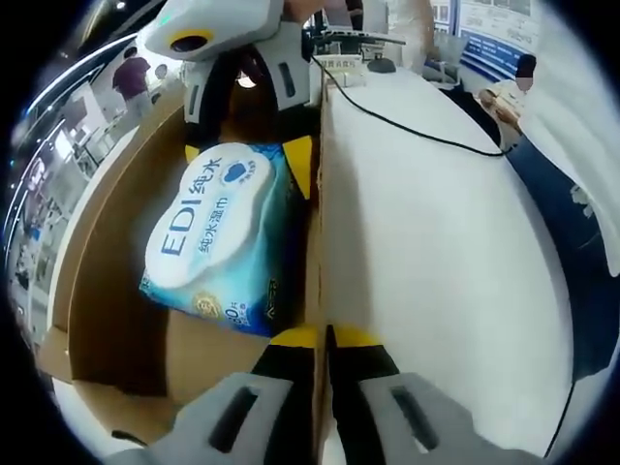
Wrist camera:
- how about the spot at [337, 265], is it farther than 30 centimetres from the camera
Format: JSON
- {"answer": false}
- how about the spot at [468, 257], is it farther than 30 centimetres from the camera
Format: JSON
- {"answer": false}
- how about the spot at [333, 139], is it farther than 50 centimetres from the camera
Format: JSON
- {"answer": false}
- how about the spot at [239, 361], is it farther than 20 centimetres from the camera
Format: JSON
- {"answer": false}
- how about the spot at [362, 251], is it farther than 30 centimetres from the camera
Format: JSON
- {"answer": false}
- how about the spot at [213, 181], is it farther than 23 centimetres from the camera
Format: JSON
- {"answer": false}
